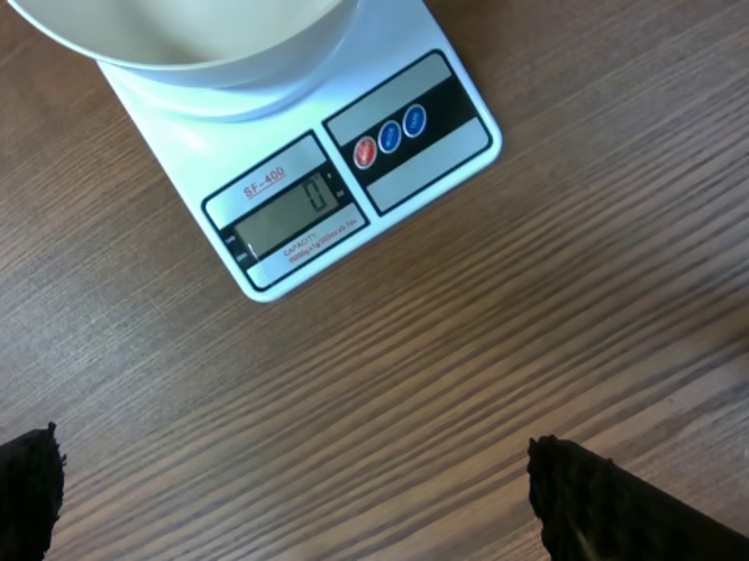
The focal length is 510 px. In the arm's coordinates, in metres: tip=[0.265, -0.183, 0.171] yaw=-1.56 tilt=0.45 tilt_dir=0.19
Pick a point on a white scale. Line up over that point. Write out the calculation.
White scale: pixel (309, 156)
Going straight down, the gripper lands at: (335, 340)
Gap right in the image ≈ -0.013 m
Gap up in the image ≈ 0.094 m
Image right, in the arm's axes = (cos(yaw), sin(yaw)) = (cos(-1.56), sin(-1.56)) = (0.011, -1.000)
Image up, in the arm's axes = (-sin(yaw), cos(yaw)) = (1.000, 0.011)
Move = gap right · image right + gap up · image up = -0.013 · (0.011, -1.000) + 0.094 · (1.000, 0.011) = (0.094, 0.014) m
Target = tip + move = (0.265, -0.183) + (0.094, 0.014) = (0.359, -0.169) m
Distance to move = √(0.094² + 0.014²) = 0.095 m
Lined up already (within 0.02 m)? 0.095 ≥ 0.02, so no
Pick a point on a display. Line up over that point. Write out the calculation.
Display: pixel (305, 203)
Going straight down, the gripper lands at: (335, 340)
Gap right in the image ≈ -0.015 m
Gap up in the image ≈ 0.071 m
Image right, in the arm's axes = (cos(yaw), sin(yaw)) = (cos(-1.56), sin(-1.56)) = (0.011, -1.000)
Image up, in the arm's axes = (-sin(yaw), cos(yaw)) = (1.000, 0.011)
Move = gap right · image right + gap up · image up = -0.015 · (0.011, -1.000) + 0.071 · (1.000, 0.011) = (0.071, 0.016) m
Target = tip + move = (0.265, -0.183) + (0.071, 0.016) = (0.336, -0.167) m
Distance to move = √(0.071² + 0.016²) = 0.073 m
Lined up already (within 0.02 m)? 0.073 ≥ 0.02, so no
